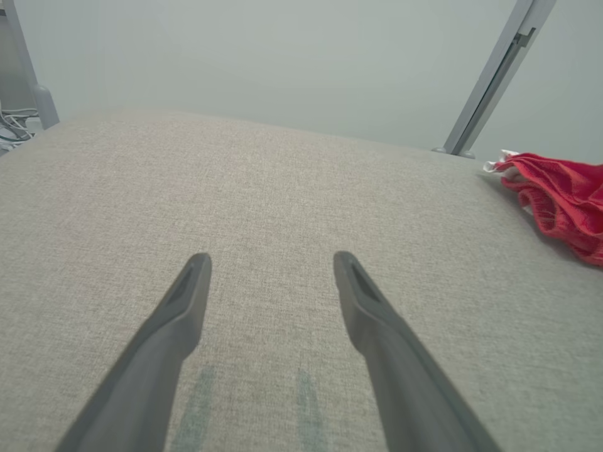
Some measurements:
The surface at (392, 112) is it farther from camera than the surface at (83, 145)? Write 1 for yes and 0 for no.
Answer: 1
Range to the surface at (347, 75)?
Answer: 668 millimetres
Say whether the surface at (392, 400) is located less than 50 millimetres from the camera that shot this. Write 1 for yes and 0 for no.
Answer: 0
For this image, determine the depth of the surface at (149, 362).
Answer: 63 millimetres
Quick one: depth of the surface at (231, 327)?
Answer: 161 millimetres
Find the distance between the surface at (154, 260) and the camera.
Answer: 186 millimetres
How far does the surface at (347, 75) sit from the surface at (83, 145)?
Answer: 545 millimetres
